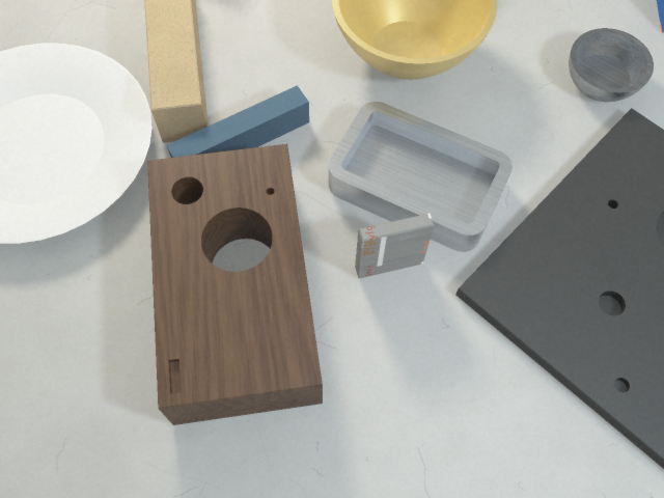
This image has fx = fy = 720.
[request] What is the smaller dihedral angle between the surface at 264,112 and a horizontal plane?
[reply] 0 deg
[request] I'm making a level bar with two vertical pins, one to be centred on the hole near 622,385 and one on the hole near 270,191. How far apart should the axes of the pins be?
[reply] 0.226 m
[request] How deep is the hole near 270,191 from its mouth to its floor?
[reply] 0.007 m
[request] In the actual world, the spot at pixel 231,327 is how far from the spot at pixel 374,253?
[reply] 0.092 m
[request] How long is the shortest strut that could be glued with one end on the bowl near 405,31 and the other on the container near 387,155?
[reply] 0.020 m
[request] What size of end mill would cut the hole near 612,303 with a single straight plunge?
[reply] 0.016 m
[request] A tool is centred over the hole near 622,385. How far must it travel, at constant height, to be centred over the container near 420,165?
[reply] 0.174 m
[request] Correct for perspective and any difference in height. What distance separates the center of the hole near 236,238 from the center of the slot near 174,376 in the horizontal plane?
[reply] 0.084 m
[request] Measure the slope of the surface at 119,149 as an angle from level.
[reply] 21 deg
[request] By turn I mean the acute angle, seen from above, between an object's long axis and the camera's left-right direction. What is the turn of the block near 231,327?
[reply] 82 deg
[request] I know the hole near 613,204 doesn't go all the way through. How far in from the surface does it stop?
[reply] 0.008 m
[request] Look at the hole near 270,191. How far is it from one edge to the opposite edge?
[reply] 0.005 m
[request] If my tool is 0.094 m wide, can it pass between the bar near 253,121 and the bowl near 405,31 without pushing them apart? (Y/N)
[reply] N
